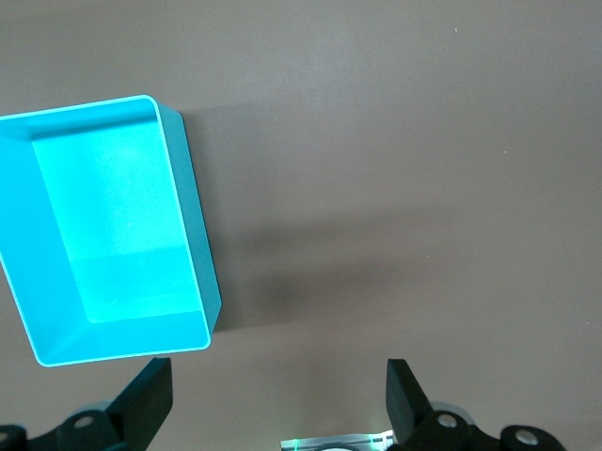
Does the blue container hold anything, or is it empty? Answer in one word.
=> Empty
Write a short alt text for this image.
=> A blue open container on a grey surface, with black gripper fingers at the bottom edge.
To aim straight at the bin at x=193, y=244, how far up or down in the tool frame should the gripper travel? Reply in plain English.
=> Aligning the fingers with the bin at x=193, y=244, as seen in the wrist camera, takes a vertical move of 0.017 m up.
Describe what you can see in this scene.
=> A bright blue, open-topped rectangular container sits on a plain grey surface at the left, casting a shadow to its right. Two black gripper fingers reach in from the bottom edge. Between them, at the bottom, part of a pale object with bright blue-green edges is just visible.
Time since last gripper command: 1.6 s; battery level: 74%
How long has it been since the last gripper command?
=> 1.6 seconds
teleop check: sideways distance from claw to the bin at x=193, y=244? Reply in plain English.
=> The lateral shift required before the jaws line up with the bin at x=193, y=244 is 0.130 m left.
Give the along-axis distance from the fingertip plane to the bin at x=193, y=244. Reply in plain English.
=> The remaining forward travel before the fingers are even with the bin at x=193, y=244 is 0.298 m.
